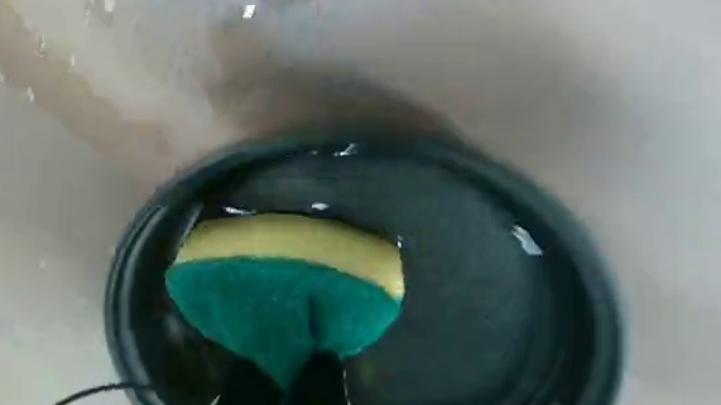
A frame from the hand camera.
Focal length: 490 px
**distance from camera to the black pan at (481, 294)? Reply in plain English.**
The black pan at (481, 294) sits about 16cm away.

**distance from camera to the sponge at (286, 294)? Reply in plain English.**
The sponge at (286, 294) sits about 14cm away.

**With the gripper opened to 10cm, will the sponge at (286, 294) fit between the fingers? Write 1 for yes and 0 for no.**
1

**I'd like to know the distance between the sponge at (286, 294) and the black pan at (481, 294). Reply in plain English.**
I'd say 7cm.

